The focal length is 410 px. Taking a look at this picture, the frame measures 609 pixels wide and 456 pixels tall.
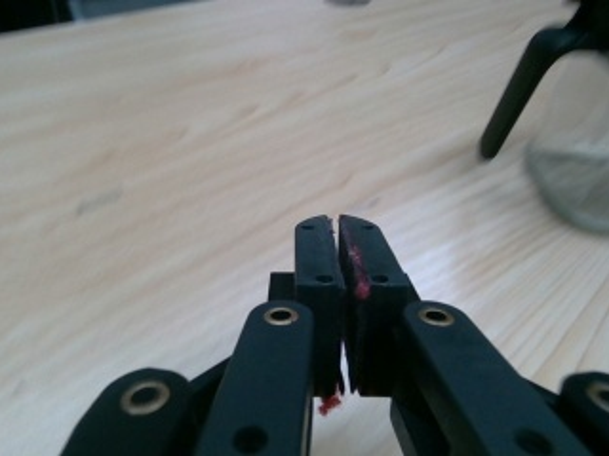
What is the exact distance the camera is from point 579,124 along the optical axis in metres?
0.26

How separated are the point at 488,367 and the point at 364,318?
2.4 cm

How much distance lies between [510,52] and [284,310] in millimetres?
359

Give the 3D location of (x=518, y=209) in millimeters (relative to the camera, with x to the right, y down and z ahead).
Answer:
(101, -9, 198)

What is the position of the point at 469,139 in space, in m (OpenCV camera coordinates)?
(0.096, -0.052, 0.243)

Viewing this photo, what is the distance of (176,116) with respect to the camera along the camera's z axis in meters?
0.26

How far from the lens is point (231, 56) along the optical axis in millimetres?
326

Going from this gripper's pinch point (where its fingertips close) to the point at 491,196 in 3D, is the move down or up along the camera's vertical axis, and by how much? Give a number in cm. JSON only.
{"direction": "up", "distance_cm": 2.3}

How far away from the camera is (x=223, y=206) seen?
7.68 inches

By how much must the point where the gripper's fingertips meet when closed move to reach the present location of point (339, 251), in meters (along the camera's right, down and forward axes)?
(0.002, -0.002, -0.012)

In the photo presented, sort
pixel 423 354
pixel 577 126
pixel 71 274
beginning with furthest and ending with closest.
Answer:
pixel 577 126, pixel 71 274, pixel 423 354

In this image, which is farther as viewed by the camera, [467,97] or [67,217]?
[467,97]

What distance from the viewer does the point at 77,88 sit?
28.0 centimetres

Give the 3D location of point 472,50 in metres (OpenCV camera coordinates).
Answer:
(0.140, -0.148, 0.347)

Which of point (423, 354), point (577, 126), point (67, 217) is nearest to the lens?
point (423, 354)

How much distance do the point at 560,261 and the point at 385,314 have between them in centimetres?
13.4

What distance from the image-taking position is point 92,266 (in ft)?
0.54

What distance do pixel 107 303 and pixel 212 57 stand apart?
23.5cm

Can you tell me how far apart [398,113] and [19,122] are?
0.23m

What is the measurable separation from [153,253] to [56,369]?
56mm

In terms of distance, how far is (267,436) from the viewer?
47mm

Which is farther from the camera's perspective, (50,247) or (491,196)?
(491,196)

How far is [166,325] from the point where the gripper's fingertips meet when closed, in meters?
0.07

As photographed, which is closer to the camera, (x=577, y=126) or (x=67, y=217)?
(x=67, y=217)

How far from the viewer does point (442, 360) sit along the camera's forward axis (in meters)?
0.06

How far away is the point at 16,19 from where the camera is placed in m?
1.46

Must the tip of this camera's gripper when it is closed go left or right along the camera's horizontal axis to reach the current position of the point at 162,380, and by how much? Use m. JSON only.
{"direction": "left", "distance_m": 0.027}
